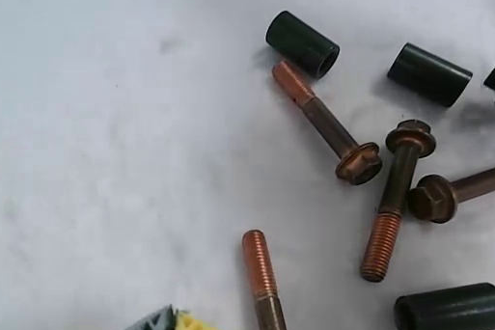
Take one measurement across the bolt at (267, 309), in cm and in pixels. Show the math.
Physical size ≈ 1.0 cm
Opposite edges: (256, 312), (280, 306)
Size in the image = sqrt((280 - 256)^2 + (312 - 306)^2) = 25 px
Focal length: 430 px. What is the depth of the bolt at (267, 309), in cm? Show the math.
Depth = focal length * physical size / size in the image = 430 * 1.0 / 25 = 17.2 cm
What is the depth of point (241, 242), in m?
0.194
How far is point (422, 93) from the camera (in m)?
0.218
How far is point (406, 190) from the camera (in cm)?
19.3
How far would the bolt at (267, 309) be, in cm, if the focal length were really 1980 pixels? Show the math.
Depth = focal length * physical size / size in the image = 1980 * 1.0 / 25 = 79.2 cm
